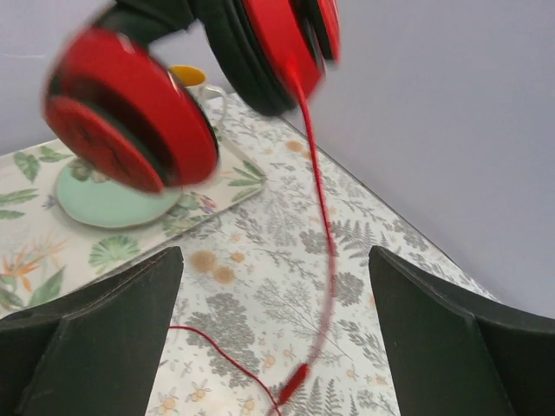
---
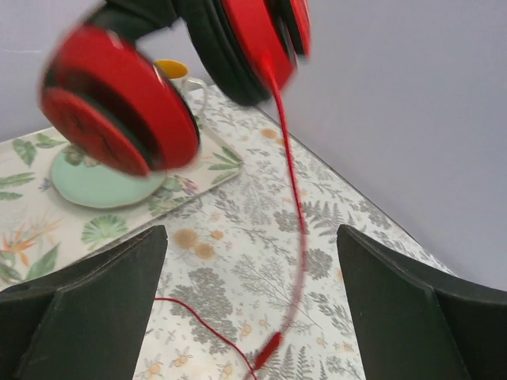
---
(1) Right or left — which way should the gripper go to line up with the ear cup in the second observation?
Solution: left
